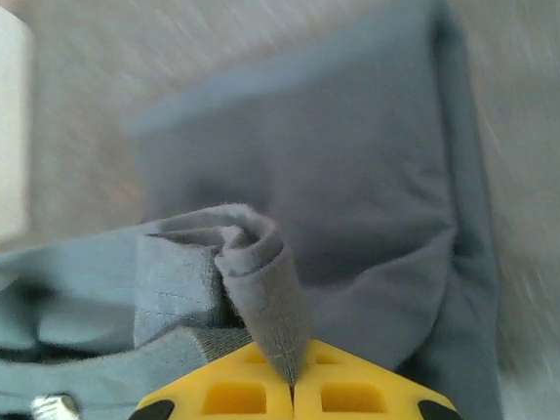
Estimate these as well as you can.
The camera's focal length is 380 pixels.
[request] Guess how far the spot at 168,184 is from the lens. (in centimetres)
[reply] 28.0 centimetres
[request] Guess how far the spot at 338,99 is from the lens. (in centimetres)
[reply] 20.2 centimetres
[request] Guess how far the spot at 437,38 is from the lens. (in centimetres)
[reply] 17.5 centimetres
